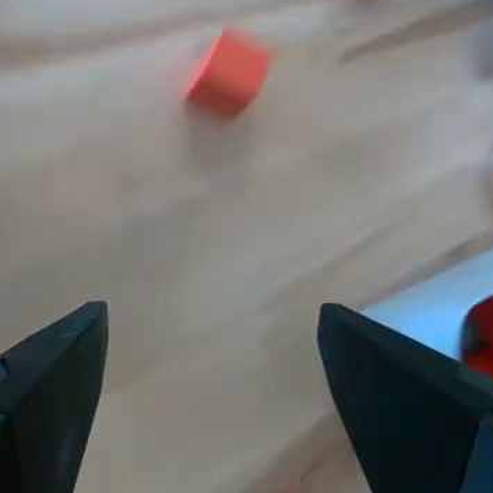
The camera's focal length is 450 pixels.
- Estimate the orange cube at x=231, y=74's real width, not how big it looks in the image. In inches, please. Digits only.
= 1.2
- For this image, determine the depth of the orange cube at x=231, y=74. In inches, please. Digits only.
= 8.7
